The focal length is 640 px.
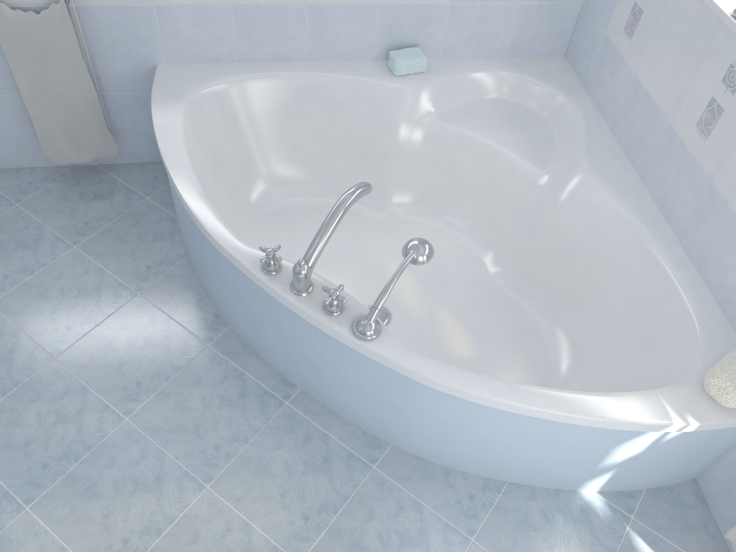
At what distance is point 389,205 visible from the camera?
246 cm

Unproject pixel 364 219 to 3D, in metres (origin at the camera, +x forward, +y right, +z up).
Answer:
(2.45, -0.02, 0.22)

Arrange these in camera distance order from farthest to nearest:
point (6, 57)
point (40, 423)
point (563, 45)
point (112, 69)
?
point (563, 45), point (112, 69), point (6, 57), point (40, 423)

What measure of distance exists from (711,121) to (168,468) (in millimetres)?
1776

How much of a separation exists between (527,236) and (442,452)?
32.8 inches

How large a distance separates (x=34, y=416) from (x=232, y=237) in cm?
80

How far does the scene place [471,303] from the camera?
223cm

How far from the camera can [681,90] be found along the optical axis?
1835 mm

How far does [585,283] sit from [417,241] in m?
0.75

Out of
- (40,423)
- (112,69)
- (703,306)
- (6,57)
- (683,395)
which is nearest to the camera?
(683,395)

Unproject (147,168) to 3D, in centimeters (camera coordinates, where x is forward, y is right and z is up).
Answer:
(257, -89, 43)

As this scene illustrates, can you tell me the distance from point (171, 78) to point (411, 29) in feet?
2.87

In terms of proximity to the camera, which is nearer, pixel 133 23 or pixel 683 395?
pixel 683 395

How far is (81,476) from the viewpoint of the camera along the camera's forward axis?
177cm

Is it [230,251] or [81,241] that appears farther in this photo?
[81,241]

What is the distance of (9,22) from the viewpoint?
6.61 feet

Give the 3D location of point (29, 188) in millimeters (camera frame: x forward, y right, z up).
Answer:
(2455, -1305, 336)

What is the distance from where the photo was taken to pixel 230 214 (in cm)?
228

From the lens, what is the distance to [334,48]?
7.64 ft

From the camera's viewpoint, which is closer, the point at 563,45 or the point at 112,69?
the point at 112,69

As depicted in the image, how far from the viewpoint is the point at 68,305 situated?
2125mm

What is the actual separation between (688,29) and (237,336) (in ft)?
5.34

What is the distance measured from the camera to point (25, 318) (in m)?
2.08
